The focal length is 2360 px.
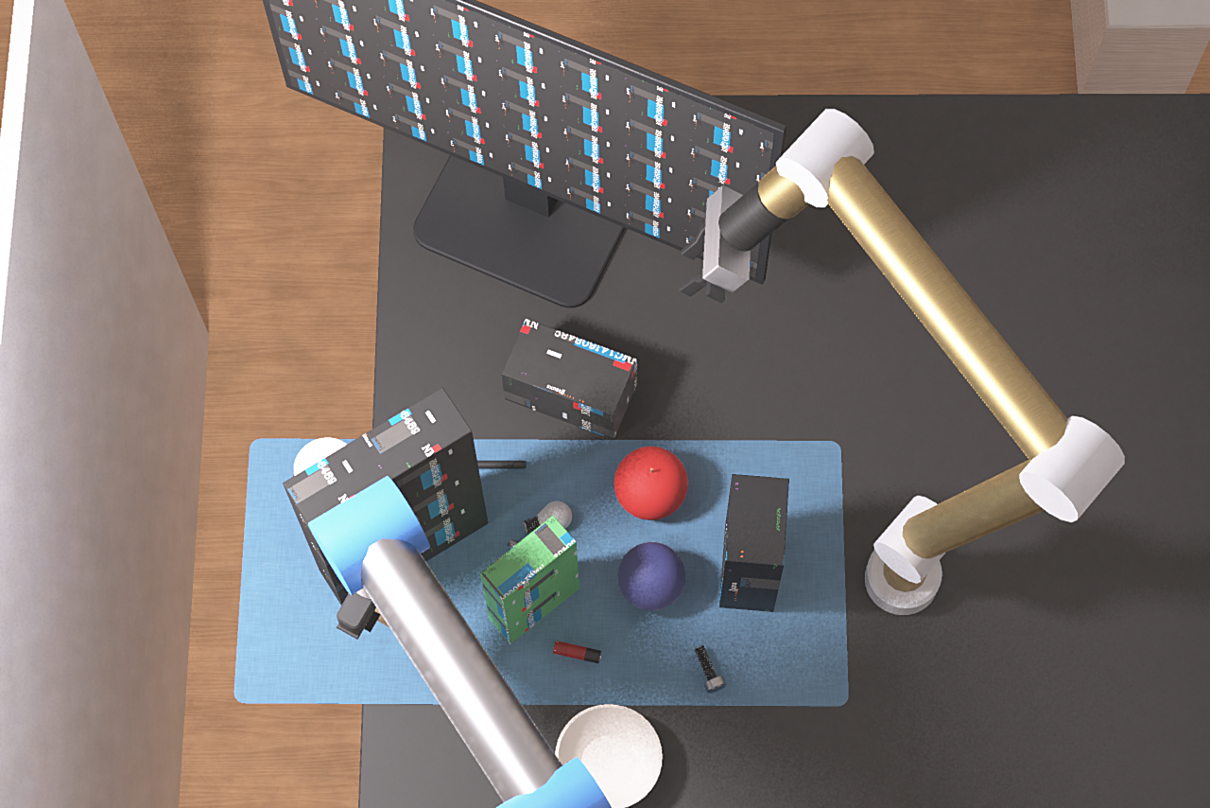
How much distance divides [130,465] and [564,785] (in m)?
1.160

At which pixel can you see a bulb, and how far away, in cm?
(546, 513), 253.5 cm

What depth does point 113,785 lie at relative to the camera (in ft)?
9.209

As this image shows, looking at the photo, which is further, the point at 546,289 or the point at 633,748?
the point at 546,289

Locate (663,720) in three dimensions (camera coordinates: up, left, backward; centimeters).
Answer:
(-33.3, -6.1, -248.4)

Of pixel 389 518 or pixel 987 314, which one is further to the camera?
pixel 987 314

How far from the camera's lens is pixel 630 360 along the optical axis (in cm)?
254.4

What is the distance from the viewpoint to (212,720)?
3.258 m

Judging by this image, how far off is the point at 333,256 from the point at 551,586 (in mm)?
1189

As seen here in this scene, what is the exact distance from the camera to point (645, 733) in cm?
245.7

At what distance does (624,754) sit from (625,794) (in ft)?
0.144

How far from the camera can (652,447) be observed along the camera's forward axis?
253.3cm

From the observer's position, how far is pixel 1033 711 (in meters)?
2.485

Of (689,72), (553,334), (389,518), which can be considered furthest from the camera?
(689,72)

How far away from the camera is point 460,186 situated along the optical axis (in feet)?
8.839

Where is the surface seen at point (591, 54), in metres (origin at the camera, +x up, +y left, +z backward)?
(0.334, 0.013, -2.255)

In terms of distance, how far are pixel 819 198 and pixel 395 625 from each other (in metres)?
0.538

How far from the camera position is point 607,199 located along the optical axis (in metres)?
2.538
